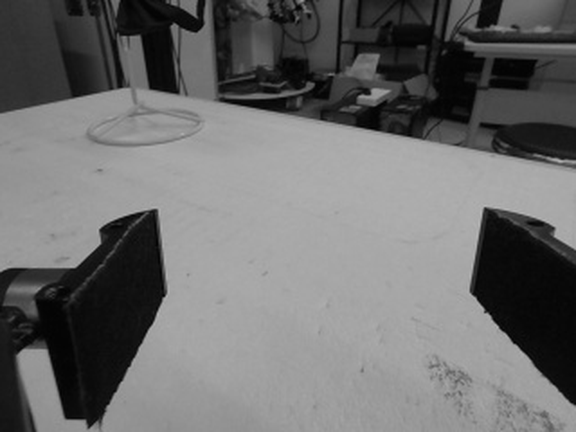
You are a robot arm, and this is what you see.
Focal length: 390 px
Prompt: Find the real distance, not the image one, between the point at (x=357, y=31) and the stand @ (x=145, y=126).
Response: 302.8 centimeters

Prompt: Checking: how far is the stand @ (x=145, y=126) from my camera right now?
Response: 48.2 centimeters

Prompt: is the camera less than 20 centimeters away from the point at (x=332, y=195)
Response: no

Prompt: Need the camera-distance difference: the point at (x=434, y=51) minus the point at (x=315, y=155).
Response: 245.0 centimeters

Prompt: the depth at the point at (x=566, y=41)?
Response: 126.8 centimeters

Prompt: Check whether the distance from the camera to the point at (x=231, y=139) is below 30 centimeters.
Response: no

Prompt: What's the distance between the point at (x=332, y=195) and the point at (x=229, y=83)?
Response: 290.7 centimeters

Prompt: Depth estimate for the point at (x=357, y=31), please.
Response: 309.5 centimeters

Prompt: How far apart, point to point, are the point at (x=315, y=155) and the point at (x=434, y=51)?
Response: 288.9 centimeters

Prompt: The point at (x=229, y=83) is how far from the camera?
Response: 300.4 centimeters

